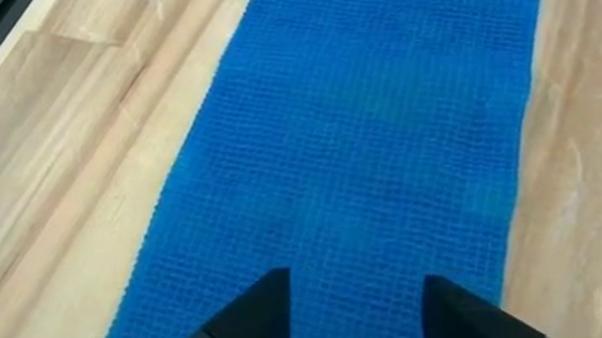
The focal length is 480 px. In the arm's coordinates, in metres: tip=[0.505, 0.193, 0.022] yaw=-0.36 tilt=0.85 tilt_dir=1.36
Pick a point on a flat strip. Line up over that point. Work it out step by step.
Flat strip: at (356, 208)
Going straight down, the gripper lands at: (366, 309)
Offset right in the picture ≈ -0.001 m
Offset up in the picture ≈ 0.029 m
Picture right, in the arm's axes = (cos(yaw), sin(yaw)) = (cos(-0.36), sin(-0.36)) = (0.936, -0.352)
Picture up, in the arm's axes = (-sin(yaw), cos(yaw)) = (0.352, 0.936)
Move = offset right × picture right + offset up × picture up = -0.001 × (0.936, -0.352) + 0.029 × (0.352, 0.936) = (0.009, 0.027) m
New position = tip + move = (0.505, 0.193) + (0.009, 0.027) = (0.514, 0.220) m
Distance to move = √(0.009² + 0.027²) = 0.028 m
Already lined up (within 0.02 m)? 0.028 ≥ 0.02, so no
